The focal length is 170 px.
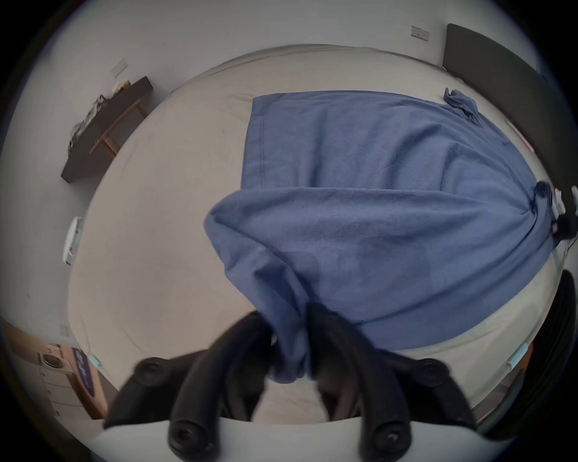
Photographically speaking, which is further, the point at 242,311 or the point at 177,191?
the point at 177,191

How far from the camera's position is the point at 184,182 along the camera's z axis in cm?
18.7

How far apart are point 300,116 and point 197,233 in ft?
0.656

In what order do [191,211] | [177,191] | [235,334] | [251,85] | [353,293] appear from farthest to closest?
[251,85]
[177,191]
[191,211]
[353,293]
[235,334]

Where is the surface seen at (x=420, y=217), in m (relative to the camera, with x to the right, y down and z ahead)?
(0.107, -0.012, 0.114)

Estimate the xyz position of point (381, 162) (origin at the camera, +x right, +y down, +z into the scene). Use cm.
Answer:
(9.2, -7.0, 14.6)

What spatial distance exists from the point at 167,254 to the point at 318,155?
0.612ft

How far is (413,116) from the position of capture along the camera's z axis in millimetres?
182

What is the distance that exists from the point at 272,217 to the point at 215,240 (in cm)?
5.2

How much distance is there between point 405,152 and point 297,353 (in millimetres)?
212

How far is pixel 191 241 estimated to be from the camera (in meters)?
0.148

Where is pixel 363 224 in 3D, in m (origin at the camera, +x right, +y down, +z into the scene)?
(0.052, -0.005, 0.113)

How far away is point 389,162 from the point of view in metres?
0.145

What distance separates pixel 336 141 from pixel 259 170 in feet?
0.297

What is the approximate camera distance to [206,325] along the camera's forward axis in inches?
4.47

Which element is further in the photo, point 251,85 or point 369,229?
point 251,85

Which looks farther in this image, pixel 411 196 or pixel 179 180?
pixel 179 180

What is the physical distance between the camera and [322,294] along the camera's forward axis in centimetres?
11.2

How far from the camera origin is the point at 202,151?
0.685ft

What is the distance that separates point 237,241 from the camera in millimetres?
125

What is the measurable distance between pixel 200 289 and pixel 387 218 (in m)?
0.159

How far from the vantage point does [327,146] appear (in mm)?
167

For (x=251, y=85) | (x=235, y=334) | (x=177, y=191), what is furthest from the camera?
(x=251, y=85)
